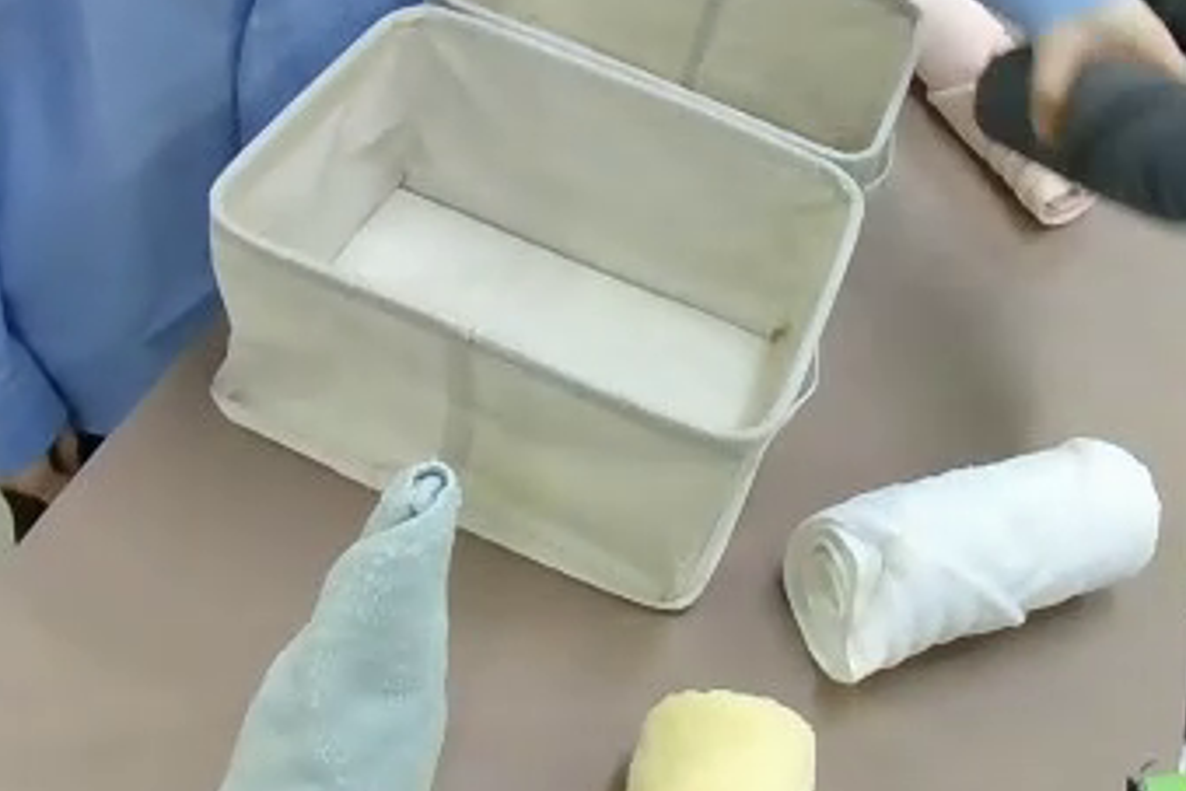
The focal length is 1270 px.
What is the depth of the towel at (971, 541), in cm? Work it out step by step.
Real span ~ 8.4 cm
Edges: (947, 473), (1002, 628)
Apparent span = sqrt((1002 - 947)**2 + (628 - 473)**2) = 164 px
Distance from the camera = focal length * real span / apparent span = 1270 * 8.4 / 164 = 65.0 cm
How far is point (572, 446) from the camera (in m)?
0.563
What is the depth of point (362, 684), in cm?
41.0
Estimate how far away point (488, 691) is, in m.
0.589
